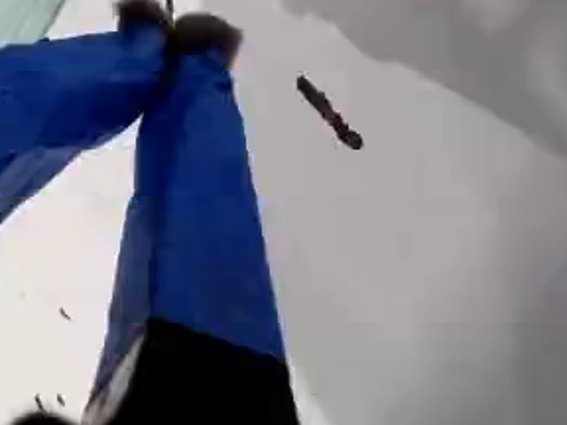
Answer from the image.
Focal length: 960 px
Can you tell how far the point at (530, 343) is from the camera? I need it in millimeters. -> 173 mm
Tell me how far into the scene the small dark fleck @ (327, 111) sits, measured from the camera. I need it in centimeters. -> 18.8 cm
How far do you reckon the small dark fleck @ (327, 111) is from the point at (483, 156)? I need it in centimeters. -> 3.2 cm
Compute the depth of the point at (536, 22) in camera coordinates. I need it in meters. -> 0.160 m
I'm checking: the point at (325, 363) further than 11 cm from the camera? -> yes
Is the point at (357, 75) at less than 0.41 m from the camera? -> yes
